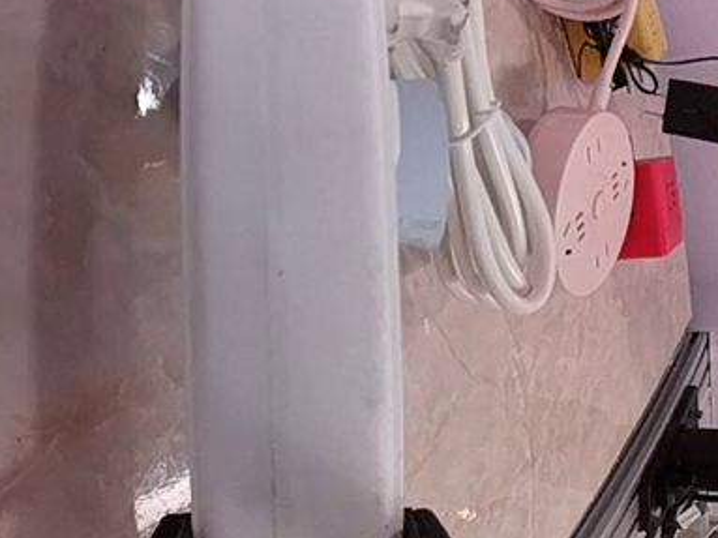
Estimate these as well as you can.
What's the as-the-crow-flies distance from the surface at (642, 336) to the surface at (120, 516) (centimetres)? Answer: 47.6
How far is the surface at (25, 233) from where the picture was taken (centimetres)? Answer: 15.2
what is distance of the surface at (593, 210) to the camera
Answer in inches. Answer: 13.6
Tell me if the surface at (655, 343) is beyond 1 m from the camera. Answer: no
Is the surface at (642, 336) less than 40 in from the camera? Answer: yes
